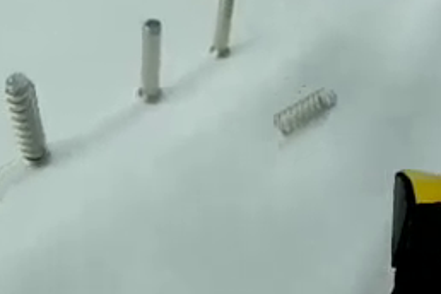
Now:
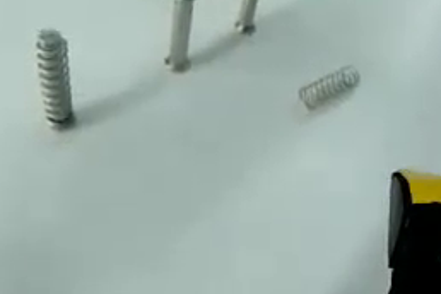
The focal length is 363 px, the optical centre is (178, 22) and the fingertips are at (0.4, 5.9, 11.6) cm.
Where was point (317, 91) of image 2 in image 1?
[291, 116]
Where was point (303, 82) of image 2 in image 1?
[278, 108]
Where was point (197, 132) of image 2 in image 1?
[171, 165]
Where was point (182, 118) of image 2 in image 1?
[155, 152]
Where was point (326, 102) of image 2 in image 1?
[303, 125]
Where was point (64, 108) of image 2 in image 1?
[37, 147]
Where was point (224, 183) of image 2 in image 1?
[199, 216]
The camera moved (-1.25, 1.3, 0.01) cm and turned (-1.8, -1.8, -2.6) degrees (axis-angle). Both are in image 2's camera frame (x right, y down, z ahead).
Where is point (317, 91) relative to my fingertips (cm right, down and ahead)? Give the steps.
Match in image 1: (291, 116)
Lens distortion: too large to triangulate
Depth: about 22.5 cm
Right of the camera: about 9.2 cm
Down from the camera: about 4.6 cm
Offset = (right, down, depth) - fingertips = (9.2, 4.6, 22.5) - (0.4, 5.9, 11.6) = (8.8, -1.3, 10.9) cm
Between the fingers? no
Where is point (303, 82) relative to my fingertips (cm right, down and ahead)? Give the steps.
Match in image 1: (278, 108)
Lens distortion: small
Without the rotation = (278, 108) rotated by (1.8, 1.8, 2.6) degrees = (286, 101)
Shift in y = 101 - 82 = 19 px
Pixels from centre = 101 - 22 = 79 px
Depth = (focal length * move down - pixels from centre * move ahead) / shift = (363 * 1.3 - 79 * 0.01) / 19 = (471.9 - 0.79) / 19 = 471.11 / 19 = 24.8 cm
Right of the camera: about 9.0 cm
Down from the camera: about 4.3 cm
Offset = (right, down, depth) - fingertips = (9.0, 4.3, 24.8) - (0.4, 5.9, 11.6) = (8.6, -1.6, 13.2) cm
Between the fingers? no
